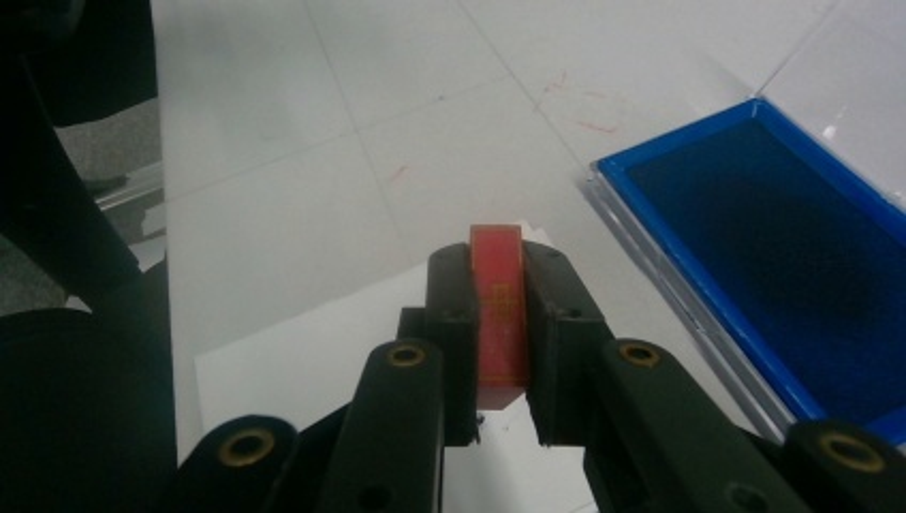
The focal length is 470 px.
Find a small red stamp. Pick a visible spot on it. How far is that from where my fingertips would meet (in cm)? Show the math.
Where the fingertips would meet: at (488, 283), depth: about 11.2 cm
Small red stamp: at (498, 311), depth: about 9.3 cm
Forward = object depth - fingertip depth = 9.3 - 11.2 = -1.9 cm
Right of the fingertips: about 0.1 cm
Down from the fingertips: about 0.4 cm
Distance = sqrt(forward^2 + right^2 + down^2) = sqrt((-1.9)^2 + 0.1^2 + 0.4^2) = 1.9 cm
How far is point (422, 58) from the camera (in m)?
0.274
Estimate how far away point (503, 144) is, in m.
0.232
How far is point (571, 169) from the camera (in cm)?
21.9
